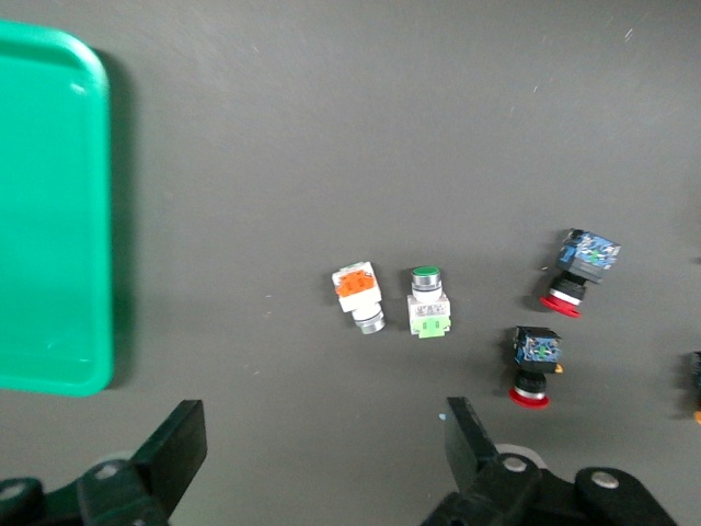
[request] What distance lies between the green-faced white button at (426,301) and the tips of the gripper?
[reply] 24.0 cm
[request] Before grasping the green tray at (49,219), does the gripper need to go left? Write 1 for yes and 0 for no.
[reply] 1
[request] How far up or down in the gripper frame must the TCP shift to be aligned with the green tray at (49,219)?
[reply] up: 8.7 cm
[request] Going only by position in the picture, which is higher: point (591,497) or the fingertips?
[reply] the fingertips
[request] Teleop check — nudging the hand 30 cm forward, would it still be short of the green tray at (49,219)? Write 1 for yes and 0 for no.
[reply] 0
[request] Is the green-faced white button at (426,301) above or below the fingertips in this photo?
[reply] above
